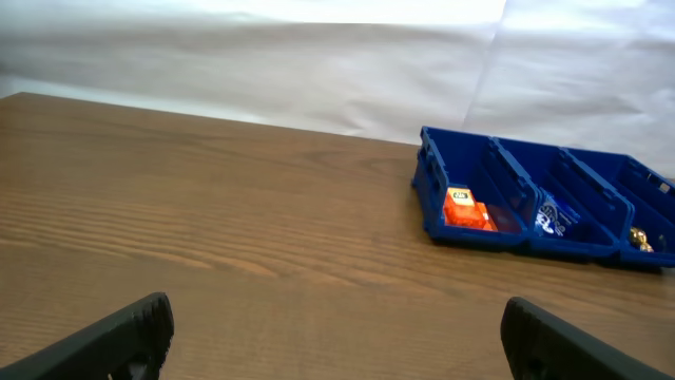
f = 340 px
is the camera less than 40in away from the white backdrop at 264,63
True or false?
True

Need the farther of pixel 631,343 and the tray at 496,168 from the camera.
The tray at 496,168

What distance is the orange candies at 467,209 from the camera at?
39.1cm

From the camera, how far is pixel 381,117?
58.1cm

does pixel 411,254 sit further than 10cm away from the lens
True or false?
True

